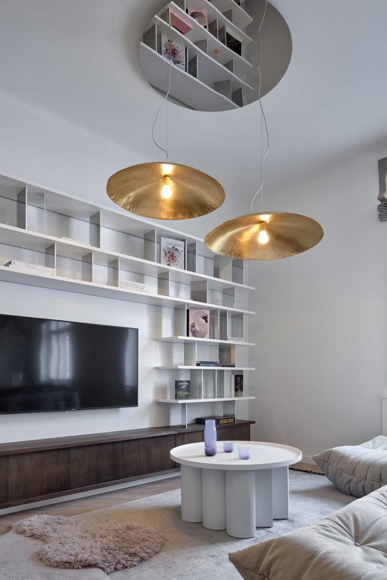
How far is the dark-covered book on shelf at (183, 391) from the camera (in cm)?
436.3
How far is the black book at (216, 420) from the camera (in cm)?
458.2
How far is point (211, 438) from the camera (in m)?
2.883
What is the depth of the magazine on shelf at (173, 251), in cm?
439.8
